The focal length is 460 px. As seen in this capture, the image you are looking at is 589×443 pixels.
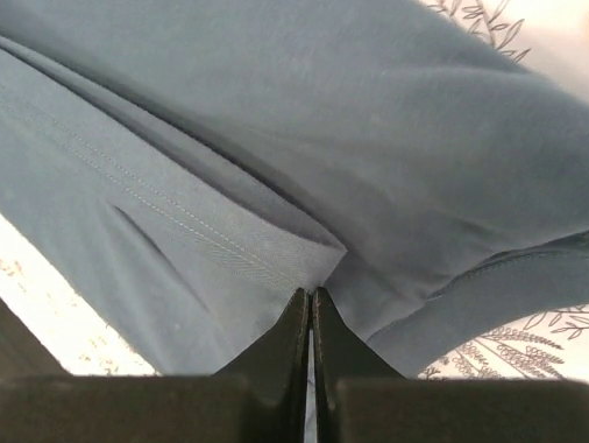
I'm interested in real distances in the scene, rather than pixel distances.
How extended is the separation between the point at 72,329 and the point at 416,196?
28.2 centimetres

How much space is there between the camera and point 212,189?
0.609 feet

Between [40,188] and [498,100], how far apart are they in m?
0.254

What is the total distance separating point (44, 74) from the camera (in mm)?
210

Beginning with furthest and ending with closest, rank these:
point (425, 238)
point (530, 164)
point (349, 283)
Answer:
point (349, 283), point (425, 238), point (530, 164)

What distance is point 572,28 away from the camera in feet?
0.397

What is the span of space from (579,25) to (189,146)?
139 millimetres

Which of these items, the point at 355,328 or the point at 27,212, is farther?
the point at 27,212

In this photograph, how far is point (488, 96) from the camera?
0.105m

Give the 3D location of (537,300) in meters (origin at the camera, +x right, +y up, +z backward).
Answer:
(0.080, -0.026, -0.146)

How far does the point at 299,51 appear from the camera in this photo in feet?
0.443

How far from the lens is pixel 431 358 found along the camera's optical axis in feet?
0.577

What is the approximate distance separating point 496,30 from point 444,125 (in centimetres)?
4.1

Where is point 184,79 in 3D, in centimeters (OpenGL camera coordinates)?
(-4.1, 5.3, -17.4)

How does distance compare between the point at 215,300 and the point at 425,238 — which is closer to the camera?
the point at 425,238

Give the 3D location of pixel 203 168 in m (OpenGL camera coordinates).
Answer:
(-0.037, 0.021, -0.187)

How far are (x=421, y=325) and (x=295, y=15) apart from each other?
117 mm

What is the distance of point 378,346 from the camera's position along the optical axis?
0.185 m

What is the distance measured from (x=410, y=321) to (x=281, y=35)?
0.111 meters

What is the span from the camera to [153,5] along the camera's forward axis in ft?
0.557

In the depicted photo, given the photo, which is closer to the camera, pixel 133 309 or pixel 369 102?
pixel 369 102

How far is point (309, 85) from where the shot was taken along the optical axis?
0.449 feet

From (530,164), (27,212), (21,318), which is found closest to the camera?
(530,164)
